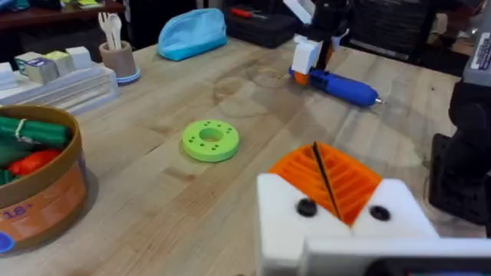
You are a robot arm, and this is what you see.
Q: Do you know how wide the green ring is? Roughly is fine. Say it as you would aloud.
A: nine centimetres
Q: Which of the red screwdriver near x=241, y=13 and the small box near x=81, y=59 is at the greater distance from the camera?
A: the red screwdriver
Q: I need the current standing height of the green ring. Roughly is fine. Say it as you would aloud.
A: two centimetres
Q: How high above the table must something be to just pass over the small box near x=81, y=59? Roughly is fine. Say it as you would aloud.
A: eight centimetres
